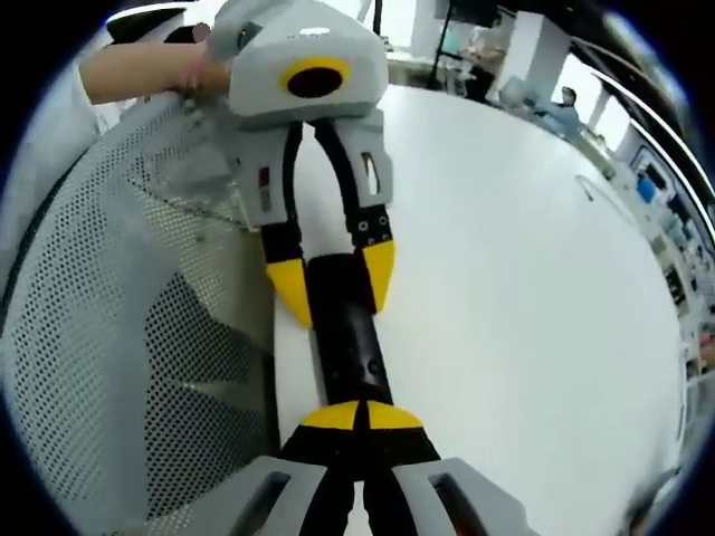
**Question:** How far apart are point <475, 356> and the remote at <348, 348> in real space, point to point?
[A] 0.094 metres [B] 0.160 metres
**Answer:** [A]

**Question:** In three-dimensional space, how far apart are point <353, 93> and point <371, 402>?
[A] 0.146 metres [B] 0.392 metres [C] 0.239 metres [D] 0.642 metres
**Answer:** [A]

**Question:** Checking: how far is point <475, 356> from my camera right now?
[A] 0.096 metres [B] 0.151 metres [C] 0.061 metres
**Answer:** [B]

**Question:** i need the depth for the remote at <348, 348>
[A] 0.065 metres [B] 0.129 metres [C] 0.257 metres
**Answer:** [B]

